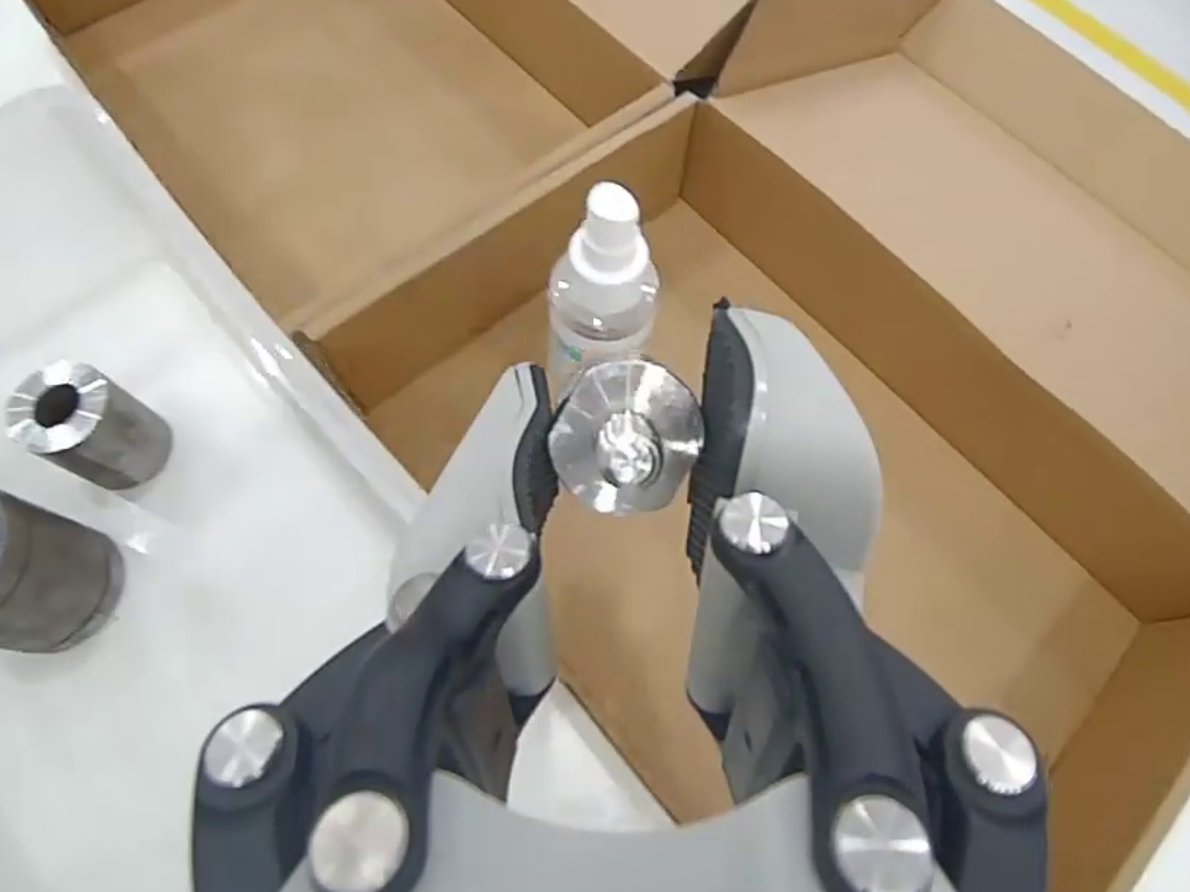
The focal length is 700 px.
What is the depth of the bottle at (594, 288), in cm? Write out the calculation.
Physical size ~ 3.8 cm
Endpoints: (547, 288), (658, 288)
Size in pixels = 658 - 547 = 111 px
Distance = focal length * physical size / size in pixels = 700 * 3.8 / 111 = 24.0 cm
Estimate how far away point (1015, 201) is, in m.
0.37
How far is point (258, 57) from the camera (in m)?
0.41
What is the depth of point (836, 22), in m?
0.37
